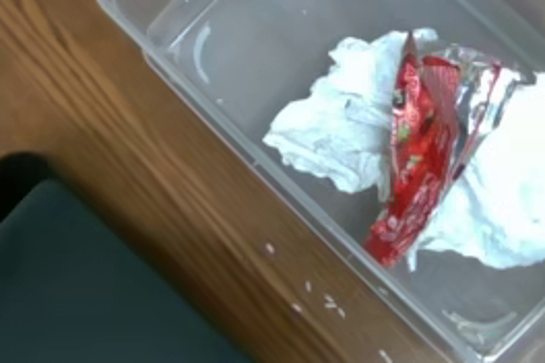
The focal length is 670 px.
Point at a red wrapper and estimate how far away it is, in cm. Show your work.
Position in the image: (424, 126)
Edges: (399, 257), (437, 56)
Apparent span = sqrt((437 - 399)^2 + (257 - 56)^2) = 205 px
Actual span ≈ 11.2 cm
Depth = focal length * actual span / apparent span = 670 * 11.2 / 205 = 36.6 cm
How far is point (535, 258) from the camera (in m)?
0.402
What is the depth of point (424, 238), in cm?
40.8
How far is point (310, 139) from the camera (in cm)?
42.7
